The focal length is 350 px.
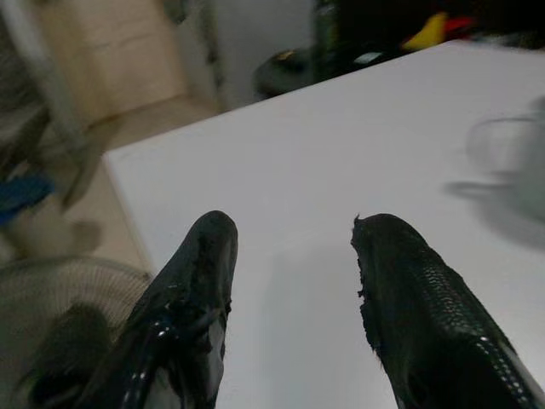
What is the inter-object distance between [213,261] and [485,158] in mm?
334

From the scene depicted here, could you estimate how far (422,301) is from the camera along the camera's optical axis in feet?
0.203

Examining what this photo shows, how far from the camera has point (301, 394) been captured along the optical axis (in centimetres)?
17.1

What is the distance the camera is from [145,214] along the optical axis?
317 mm

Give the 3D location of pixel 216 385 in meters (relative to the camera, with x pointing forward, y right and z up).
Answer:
(0.074, -0.012, -0.040)

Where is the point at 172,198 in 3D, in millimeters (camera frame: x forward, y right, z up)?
(334, -97, 2)

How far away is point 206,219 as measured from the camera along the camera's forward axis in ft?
0.300

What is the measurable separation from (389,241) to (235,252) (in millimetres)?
39

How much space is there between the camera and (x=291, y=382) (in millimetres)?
178

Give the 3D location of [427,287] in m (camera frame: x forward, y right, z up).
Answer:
(0.063, 0.028, -0.016)

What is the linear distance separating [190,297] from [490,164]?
13.35 inches

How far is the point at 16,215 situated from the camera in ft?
3.429

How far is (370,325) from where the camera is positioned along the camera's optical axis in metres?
0.086

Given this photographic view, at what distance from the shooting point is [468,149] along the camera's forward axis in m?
0.342

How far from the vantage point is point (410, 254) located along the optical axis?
71mm
